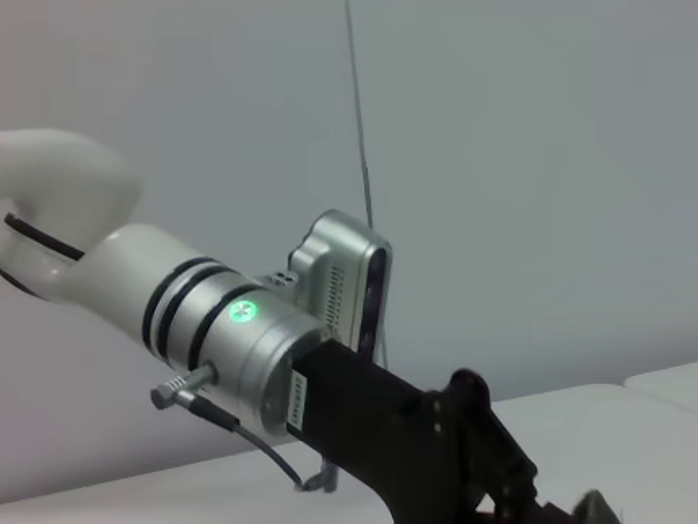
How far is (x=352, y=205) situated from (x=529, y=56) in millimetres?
228

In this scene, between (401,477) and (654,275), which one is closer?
(401,477)

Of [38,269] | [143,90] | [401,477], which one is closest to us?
[401,477]

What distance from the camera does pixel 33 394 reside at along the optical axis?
0.838m

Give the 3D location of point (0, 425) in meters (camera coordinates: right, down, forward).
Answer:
(-0.282, 0.132, 0.829)

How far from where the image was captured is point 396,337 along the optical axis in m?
0.954

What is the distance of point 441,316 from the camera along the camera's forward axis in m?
0.961

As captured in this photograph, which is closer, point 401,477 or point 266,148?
point 401,477

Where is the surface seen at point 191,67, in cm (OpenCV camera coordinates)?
(-13.9, -17.2, 87.4)

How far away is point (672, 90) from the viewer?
3.238 feet

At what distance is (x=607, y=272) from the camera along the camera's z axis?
3.264 ft

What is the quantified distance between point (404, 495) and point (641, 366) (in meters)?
0.624

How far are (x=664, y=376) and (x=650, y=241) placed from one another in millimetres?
145

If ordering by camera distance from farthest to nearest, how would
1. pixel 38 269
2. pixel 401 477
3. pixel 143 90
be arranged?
pixel 143 90 → pixel 38 269 → pixel 401 477

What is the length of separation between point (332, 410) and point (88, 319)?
1.402 feet

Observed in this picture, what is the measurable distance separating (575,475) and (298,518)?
0.195 meters

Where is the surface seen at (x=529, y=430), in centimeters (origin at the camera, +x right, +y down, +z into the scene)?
(14.9, 13.9, 81.5)

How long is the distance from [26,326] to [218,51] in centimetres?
28.6

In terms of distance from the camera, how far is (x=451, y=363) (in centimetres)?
96.9

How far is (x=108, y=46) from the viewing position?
2.801 feet

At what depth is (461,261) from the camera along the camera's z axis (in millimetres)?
959

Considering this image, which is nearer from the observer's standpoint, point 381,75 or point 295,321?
point 295,321

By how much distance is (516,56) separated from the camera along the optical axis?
0.945m
